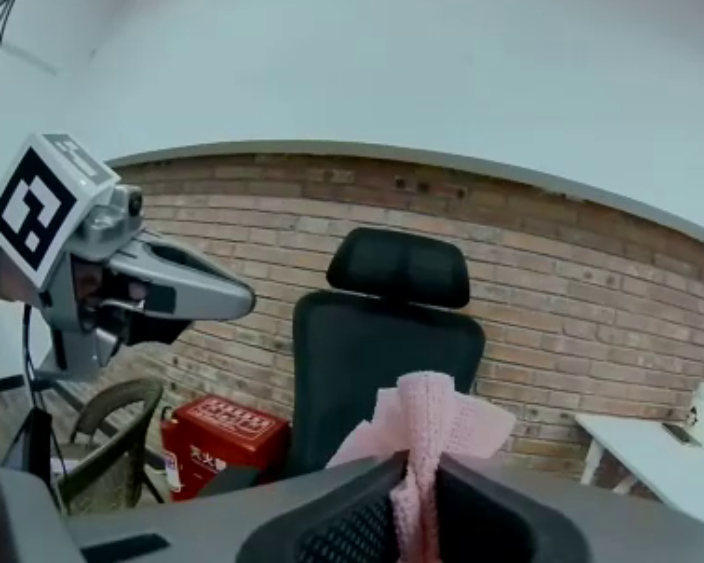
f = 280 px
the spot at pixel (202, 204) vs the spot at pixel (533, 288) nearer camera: the spot at pixel (533, 288)
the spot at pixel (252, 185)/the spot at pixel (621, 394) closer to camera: the spot at pixel (621, 394)
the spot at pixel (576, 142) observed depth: 60.3 cm
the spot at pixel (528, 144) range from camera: 65.0 cm
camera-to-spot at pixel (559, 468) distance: 65.8 cm
